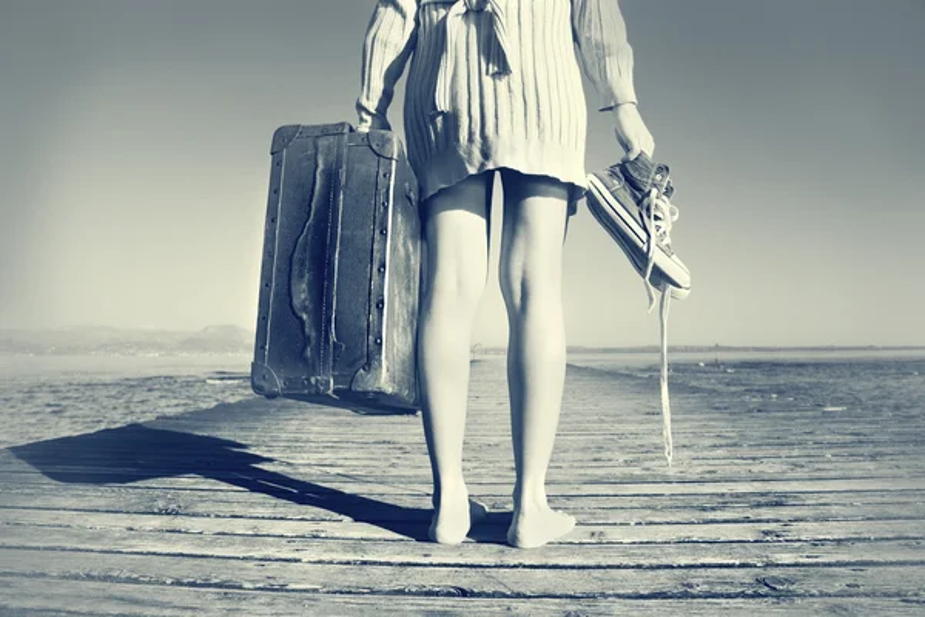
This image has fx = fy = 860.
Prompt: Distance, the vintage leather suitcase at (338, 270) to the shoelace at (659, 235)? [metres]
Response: Close to 0.61 m.

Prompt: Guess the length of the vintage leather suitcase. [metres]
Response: It comes to about 0.47 m.

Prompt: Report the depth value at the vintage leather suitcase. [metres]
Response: It's roughly 1.43 m from the lens.

